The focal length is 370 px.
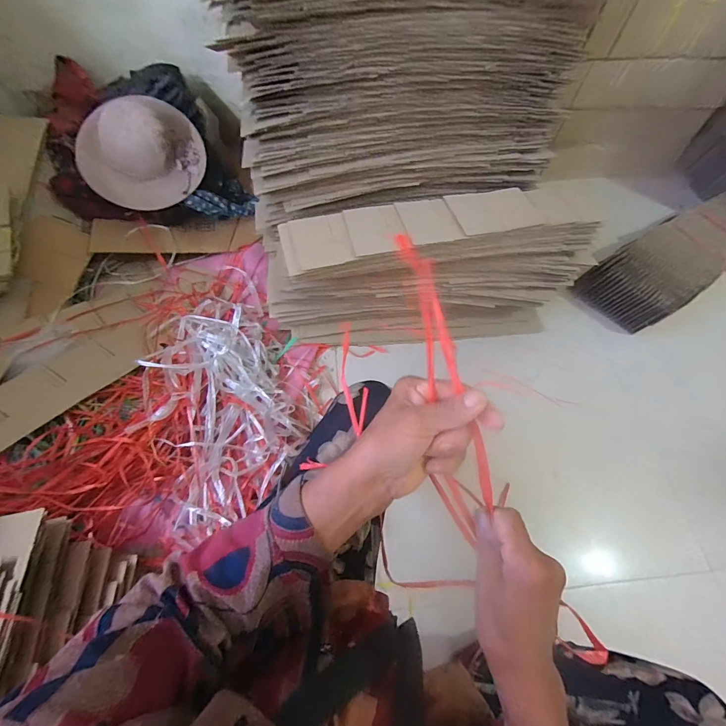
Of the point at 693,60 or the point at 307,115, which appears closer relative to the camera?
the point at 307,115

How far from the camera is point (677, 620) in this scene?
29.54 inches

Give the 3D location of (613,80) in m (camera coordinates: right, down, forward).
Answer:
(0.723, -0.815, 1.067)

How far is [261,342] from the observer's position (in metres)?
0.94

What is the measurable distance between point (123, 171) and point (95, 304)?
13.46 inches

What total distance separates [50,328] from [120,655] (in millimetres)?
842

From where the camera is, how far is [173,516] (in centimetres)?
67.8

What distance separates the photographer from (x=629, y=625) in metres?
0.73

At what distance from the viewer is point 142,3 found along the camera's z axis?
3.401 ft

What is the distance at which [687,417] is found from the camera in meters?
1.03

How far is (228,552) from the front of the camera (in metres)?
0.29

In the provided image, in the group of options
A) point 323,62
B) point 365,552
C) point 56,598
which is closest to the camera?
point 365,552

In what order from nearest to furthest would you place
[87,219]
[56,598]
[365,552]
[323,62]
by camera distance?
[365,552] < [56,598] < [323,62] < [87,219]

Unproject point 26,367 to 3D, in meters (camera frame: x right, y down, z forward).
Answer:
(-0.687, 0.009, 0.755)

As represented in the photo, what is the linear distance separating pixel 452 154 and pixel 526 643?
3.045 feet

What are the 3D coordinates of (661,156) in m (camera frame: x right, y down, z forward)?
(1.117, -0.773, 1.381)

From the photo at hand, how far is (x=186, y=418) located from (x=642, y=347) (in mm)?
1243

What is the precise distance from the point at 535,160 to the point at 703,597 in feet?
3.39

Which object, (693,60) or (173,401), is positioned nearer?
(173,401)

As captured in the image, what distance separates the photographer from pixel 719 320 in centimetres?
109.9

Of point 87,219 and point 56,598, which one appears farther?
point 87,219

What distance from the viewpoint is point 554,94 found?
0.82 m

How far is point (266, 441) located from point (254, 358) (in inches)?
9.02
